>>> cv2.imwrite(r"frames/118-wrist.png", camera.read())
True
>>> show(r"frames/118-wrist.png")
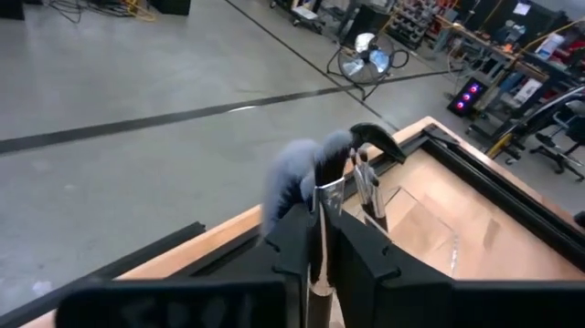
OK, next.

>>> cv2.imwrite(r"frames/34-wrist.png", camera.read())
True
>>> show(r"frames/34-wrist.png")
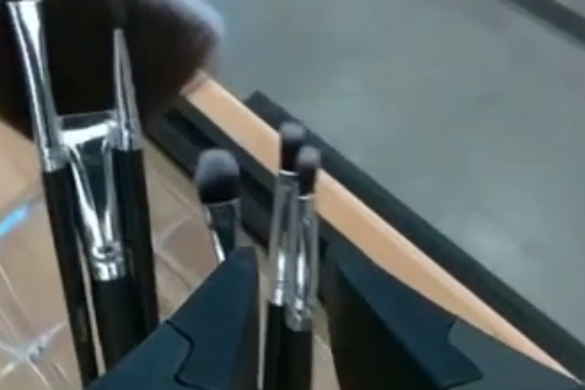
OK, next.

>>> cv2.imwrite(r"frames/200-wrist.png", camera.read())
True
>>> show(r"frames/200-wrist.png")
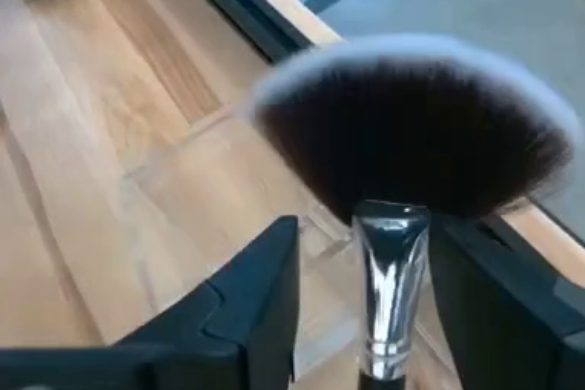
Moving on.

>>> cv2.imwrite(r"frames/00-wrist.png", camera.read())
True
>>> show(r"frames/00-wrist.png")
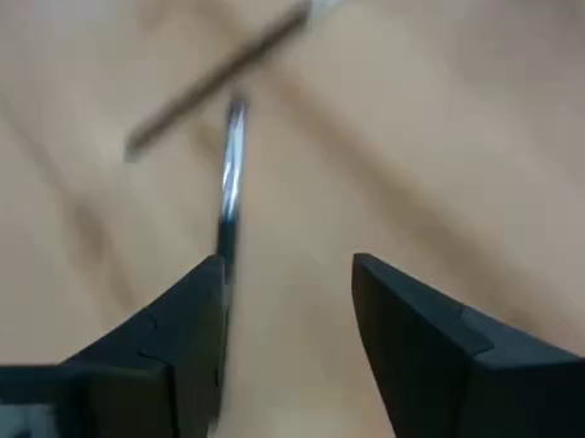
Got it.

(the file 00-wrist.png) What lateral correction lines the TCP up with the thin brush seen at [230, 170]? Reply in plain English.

Seen from the wrist camera, the thin brush seen at [230, 170] is offset from the fingertips by 22 millimetres to the left.

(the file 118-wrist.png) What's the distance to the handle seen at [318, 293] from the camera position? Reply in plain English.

Seen from the camera, the handle seen at [318, 293] lies at a depth of 99 millimetres.

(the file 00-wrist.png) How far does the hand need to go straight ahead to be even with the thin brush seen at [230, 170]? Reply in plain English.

Along where the gripper points, the separation between its tips and the thin brush seen at [230, 170] is 79 millimetres.

